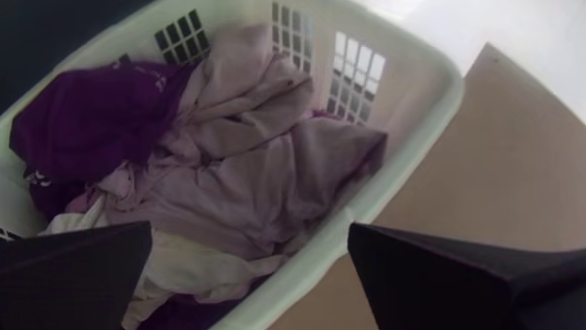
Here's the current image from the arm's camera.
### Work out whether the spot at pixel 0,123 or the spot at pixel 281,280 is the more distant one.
the spot at pixel 0,123

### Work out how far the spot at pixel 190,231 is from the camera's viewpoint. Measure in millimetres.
397 mm

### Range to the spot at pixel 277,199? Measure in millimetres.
405 mm

